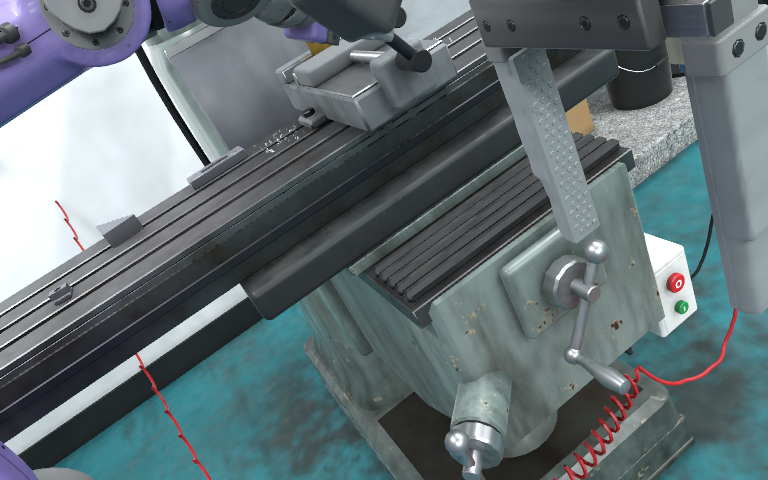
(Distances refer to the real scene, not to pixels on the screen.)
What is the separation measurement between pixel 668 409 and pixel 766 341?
423mm

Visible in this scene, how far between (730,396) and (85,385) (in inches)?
55.77

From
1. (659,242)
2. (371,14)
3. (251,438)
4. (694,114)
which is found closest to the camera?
(371,14)

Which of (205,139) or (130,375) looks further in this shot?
(130,375)

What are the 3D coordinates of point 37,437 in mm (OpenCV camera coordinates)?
(-1399, 797, 2416)

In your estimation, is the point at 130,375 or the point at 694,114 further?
the point at 130,375

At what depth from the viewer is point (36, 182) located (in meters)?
2.155

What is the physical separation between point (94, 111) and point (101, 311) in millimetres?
1696

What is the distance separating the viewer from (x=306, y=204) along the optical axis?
81.0cm

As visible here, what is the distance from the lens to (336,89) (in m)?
0.841

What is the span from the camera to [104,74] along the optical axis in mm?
2152

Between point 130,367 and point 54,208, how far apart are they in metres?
0.731

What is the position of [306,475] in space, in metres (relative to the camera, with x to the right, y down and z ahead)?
(-0.237, 0.721, 1.833)

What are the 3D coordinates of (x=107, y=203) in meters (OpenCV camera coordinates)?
(-1.053, -0.139, 2.280)

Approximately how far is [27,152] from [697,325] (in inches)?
88.37

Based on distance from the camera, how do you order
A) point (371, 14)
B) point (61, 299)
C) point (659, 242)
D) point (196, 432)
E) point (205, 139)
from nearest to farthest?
point (371, 14) → point (61, 299) → point (659, 242) → point (205, 139) → point (196, 432)

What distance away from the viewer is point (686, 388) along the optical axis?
59.81 inches

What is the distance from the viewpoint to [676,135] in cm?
229.8

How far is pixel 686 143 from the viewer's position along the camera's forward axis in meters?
2.337

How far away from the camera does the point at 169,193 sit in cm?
237.1

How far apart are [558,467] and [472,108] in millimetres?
817

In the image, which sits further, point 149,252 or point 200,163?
point 200,163

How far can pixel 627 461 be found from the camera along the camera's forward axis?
130.1cm
